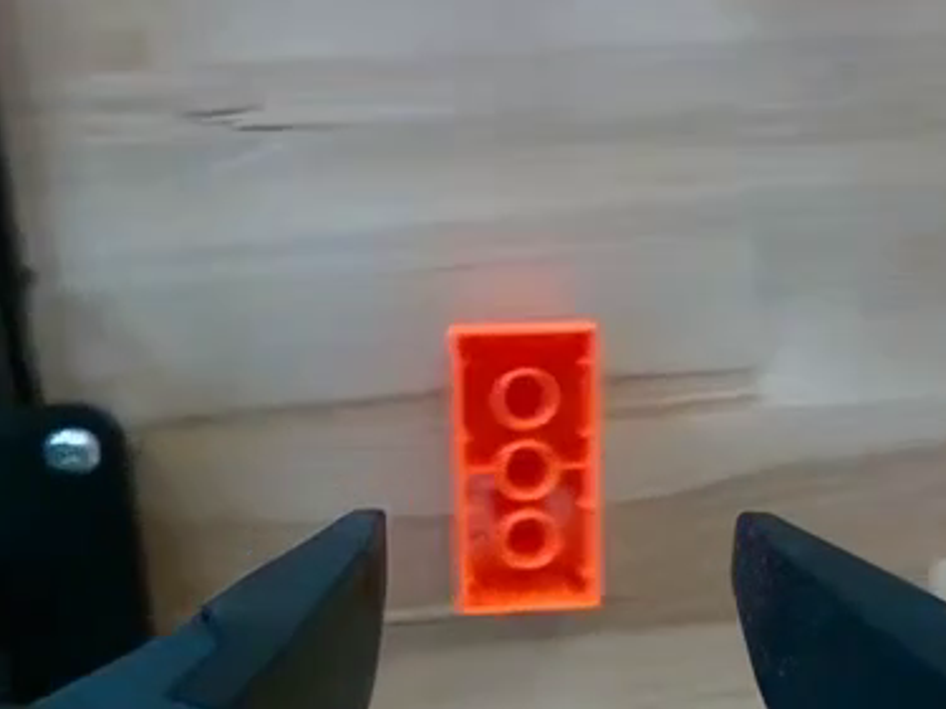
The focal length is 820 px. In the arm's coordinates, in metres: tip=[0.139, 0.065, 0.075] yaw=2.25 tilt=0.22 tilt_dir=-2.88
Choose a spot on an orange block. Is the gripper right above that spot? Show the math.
Orange block: pixel (525, 402)
Where the gripper would land: (517, 449)
Offset right in the image ≈ 0.002 m
Offset up in the image ≈ 0.010 m
Image right, in the arm's axes = (cos(yaw), sin(yaw)) = (cos(2.25), sin(2.25)) = (-0.628, 0.778)
Image up, in the arm's axes = (-sin(yaw), cos(yaw)) = (-0.778, -0.628)
Move = offset right * image right + offset up * image up = 0.002 * (-0.628, 0.778) + 0.010 * (-0.778, -0.628) = (-0.009, -0.005) m
Goal = tip + move = (0.139, 0.065) + (-0.009, -0.005) = (0.130, 0.060) m
Length of the move = sqrt((-0.009)^2 + (-0.005)^2) = 0.010 m
Lined up (within 0.02 m)? 0.010 < 0.02, so yes
